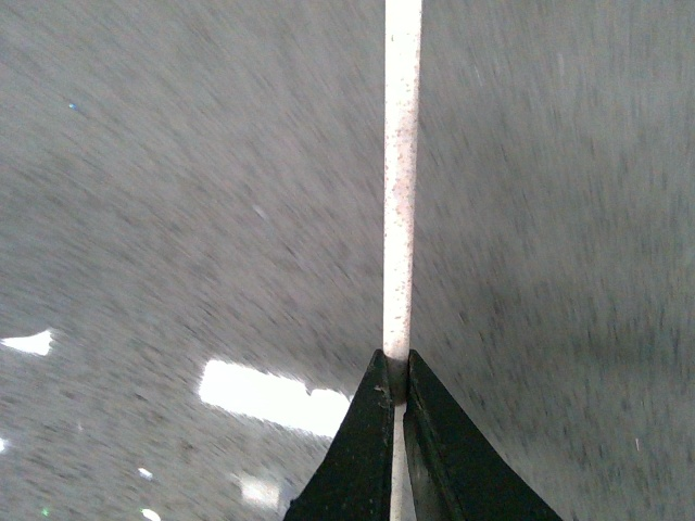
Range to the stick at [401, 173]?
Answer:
approximately 8.0 cm
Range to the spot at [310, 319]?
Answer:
approximately 18.8 cm
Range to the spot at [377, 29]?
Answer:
approximately 19.5 cm
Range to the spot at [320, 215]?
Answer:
approximately 19.2 cm
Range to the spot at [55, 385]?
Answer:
approximately 20.0 cm
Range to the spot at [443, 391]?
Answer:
approximately 8.5 cm
